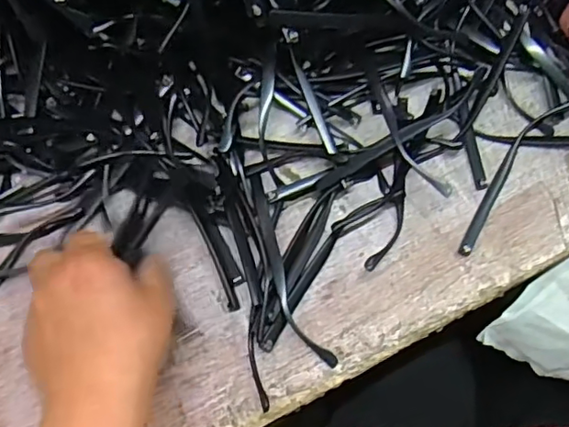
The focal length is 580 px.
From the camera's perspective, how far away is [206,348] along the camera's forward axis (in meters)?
0.368

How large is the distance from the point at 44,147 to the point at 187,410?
0.662 ft

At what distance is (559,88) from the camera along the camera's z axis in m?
0.407

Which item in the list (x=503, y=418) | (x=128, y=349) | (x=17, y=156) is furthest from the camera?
(x=503, y=418)

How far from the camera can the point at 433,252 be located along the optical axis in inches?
15.02

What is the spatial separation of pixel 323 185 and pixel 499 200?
12.2 centimetres

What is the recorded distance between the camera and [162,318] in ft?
1.069

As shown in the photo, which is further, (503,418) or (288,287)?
(503,418)

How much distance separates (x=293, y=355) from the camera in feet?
1.195

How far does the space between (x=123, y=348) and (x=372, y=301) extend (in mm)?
155

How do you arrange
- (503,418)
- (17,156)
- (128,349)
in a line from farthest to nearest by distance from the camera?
(503,418), (17,156), (128,349)

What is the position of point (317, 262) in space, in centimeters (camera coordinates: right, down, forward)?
(2.3, 3.3, 38.4)

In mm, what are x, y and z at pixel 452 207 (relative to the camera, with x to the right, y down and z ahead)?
(117, -3, 392)

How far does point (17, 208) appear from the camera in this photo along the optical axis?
412mm

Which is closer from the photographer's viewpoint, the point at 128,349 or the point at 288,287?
the point at 128,349

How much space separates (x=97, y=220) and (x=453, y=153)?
244 millimetres

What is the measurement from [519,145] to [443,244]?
0.314 feet

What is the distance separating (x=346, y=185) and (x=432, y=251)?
0.238ft

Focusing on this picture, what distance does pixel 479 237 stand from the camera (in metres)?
0.384

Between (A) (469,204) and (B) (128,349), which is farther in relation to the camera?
(A) (469,204)

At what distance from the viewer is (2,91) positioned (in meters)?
0.427

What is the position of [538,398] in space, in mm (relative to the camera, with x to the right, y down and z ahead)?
(223, 163, 485)

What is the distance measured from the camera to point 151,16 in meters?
0.407
